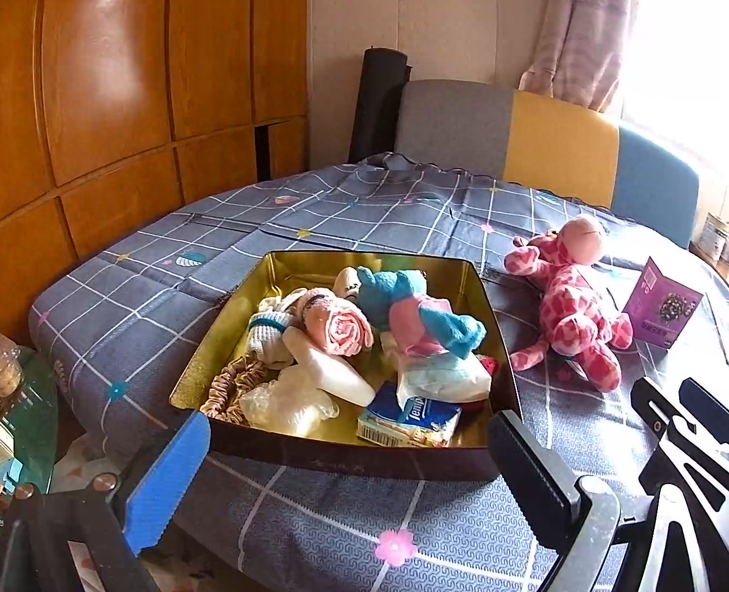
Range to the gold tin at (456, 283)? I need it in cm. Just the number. 44.1
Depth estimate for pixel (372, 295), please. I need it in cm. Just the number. 32.9
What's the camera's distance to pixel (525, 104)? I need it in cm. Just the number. 85.7
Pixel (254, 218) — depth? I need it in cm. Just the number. 66.4
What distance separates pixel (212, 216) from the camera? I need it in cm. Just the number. 69.2
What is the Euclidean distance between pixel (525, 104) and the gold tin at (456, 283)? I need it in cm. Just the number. 83.7
